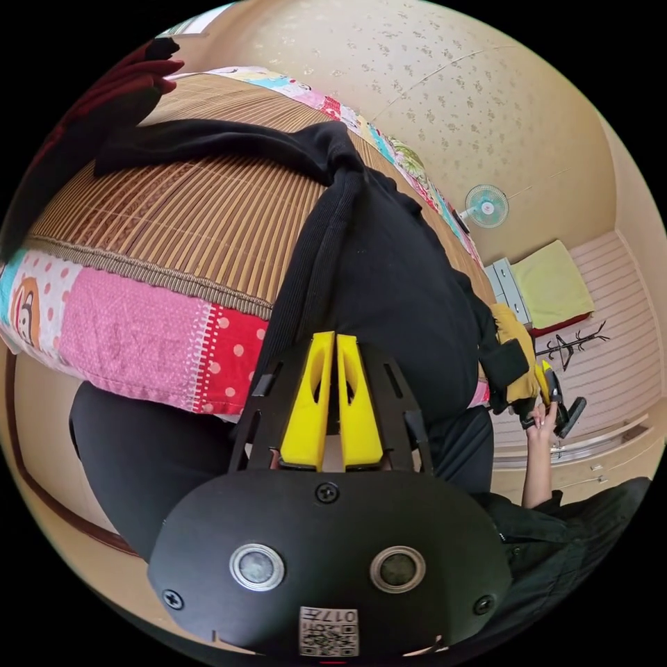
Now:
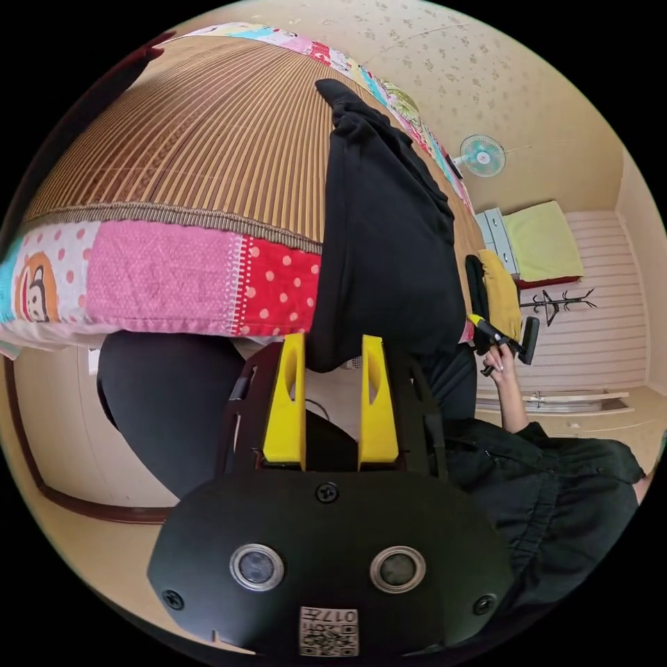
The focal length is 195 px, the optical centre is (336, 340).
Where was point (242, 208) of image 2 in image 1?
[215, 272]
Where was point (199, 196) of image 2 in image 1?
[173, 255]
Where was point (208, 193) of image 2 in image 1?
[183, 252]
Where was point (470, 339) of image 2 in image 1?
[485, 401]
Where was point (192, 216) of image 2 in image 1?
[162, 276]
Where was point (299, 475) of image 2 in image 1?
on the gripper
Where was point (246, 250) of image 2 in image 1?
[213, 320]
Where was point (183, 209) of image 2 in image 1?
[155, 267]
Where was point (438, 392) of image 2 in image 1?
[451, 463]
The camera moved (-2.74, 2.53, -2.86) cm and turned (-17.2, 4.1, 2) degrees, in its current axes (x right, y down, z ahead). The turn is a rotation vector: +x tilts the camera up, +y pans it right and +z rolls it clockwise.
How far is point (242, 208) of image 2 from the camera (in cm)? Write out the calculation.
Same point in image 1: (215, 272)
Lens distortion: too large to triangulate
Depth ≈ 13.3 cm
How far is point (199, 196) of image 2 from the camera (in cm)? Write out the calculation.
Same point in image 1: (173, 255)
Lens distortion: too large to triangulate
Depth ≈ 11.0 cm
